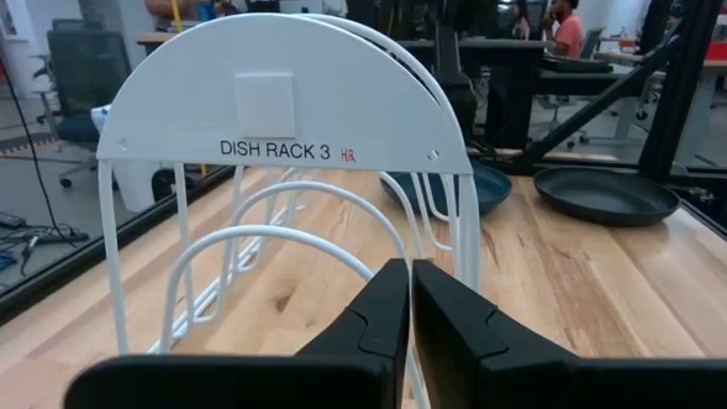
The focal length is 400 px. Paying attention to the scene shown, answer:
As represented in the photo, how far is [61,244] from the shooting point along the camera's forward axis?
210.1 cm

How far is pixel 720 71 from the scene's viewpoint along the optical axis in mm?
2668

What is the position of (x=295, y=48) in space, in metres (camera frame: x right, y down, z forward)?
(-0.025, -0.058, 0.150)

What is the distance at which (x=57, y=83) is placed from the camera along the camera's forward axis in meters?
2.806

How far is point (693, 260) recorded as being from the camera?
0.458 m

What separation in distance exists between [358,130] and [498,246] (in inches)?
14.98

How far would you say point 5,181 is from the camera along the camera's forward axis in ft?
9.498

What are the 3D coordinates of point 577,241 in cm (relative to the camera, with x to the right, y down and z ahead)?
(27.3, 4.7, 49.9)

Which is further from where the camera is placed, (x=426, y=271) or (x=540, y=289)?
(x=540, y=289)

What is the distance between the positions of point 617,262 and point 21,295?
2.009 ft

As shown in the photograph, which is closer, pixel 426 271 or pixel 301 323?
pixel 426 271

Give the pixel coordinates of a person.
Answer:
(565,17)

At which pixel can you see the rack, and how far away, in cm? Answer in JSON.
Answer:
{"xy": [288, 142], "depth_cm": 15.6}

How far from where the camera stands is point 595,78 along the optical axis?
114.4cm

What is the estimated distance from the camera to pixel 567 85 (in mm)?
1178

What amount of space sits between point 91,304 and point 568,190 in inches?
25.73

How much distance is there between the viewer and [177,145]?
0.160 meters

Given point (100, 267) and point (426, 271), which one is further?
point (100, 267)

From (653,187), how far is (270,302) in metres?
0.611
